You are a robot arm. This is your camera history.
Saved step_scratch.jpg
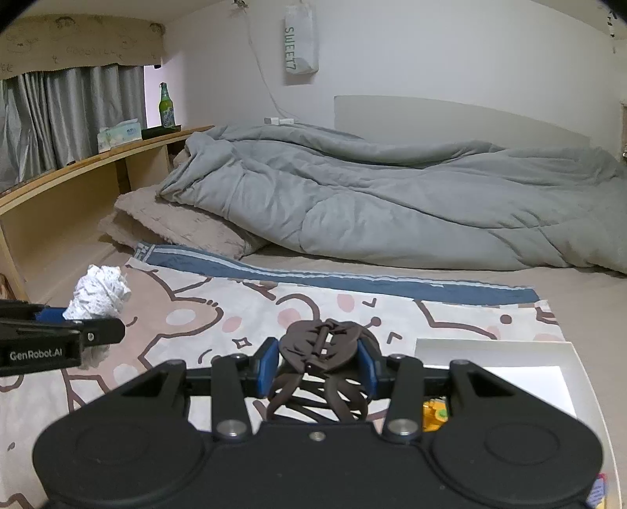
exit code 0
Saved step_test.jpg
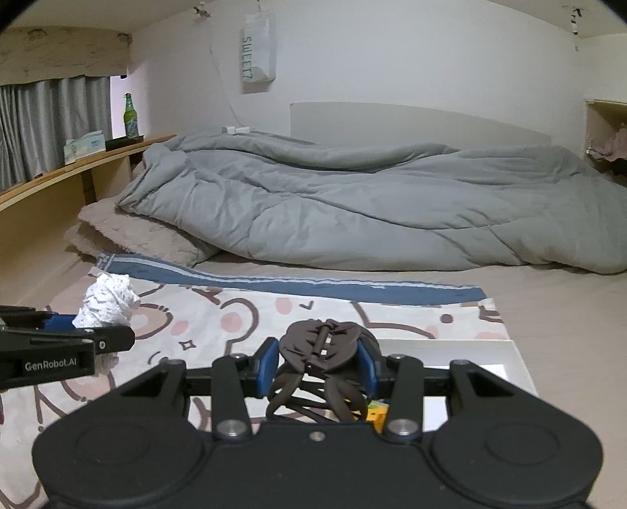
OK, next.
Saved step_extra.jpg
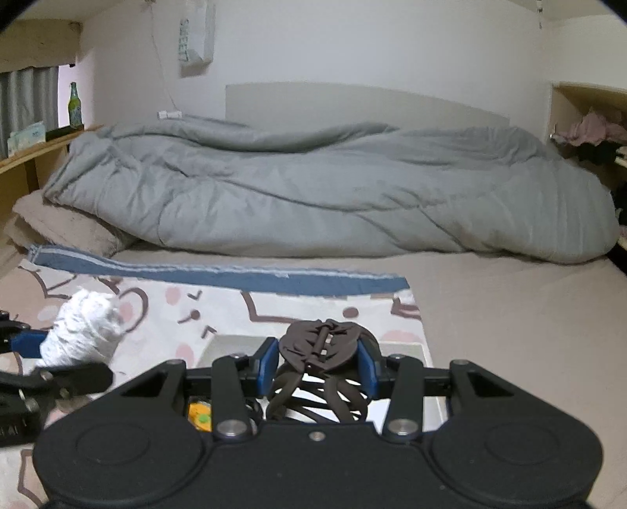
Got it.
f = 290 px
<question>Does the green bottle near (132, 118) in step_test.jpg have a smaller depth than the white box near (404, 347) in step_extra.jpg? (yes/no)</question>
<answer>No.</answer>
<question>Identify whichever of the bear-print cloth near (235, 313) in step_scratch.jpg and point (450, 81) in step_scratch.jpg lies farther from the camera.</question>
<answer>point (450, 81) in step_scratch.jpg</answer>
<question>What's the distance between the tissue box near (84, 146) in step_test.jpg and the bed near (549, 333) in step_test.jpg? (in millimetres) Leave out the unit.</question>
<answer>1495</answer>
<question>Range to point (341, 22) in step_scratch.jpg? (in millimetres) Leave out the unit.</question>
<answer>839</answer>
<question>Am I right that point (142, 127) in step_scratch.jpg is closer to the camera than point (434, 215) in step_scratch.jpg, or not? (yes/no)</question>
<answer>No.</answer>
